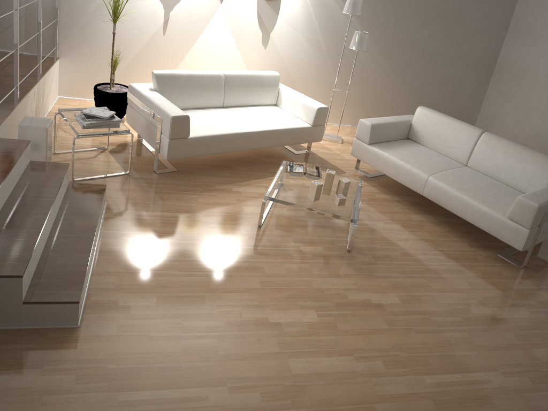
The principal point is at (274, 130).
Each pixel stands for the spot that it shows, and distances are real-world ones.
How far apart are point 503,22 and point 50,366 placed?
624 cm

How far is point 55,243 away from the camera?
8.69 feet

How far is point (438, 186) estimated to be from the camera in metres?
3.94

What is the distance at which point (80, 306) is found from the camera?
234 centimetres

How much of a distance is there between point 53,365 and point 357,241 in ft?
7.16

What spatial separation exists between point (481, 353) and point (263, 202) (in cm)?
164

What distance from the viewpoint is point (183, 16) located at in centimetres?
527

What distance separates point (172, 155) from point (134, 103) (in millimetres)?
751

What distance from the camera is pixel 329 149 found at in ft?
17.4

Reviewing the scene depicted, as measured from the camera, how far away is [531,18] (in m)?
5.85

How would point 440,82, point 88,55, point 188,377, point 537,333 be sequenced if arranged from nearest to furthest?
point 188,377
point 537,333
point 88,55
point 440,82

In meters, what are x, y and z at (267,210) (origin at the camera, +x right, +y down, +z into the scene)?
(-0.05, 0.63, 3.72)

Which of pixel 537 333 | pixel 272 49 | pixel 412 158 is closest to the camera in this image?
pixel 537 333

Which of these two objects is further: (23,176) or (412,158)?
(412,158)

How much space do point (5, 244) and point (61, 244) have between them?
36 cm

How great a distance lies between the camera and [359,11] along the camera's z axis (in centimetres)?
505

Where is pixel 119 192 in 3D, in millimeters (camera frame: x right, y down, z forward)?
(-1183, 477, 3579)

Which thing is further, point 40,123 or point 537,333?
point 40,123

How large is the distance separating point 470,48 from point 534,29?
30.3 inches

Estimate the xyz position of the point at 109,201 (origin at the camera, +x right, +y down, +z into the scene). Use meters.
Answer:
(-1.21, 0.52, 3.44)

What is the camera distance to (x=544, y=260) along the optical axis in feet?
12.4

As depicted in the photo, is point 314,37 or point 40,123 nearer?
point 40,123

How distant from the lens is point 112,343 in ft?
7.42
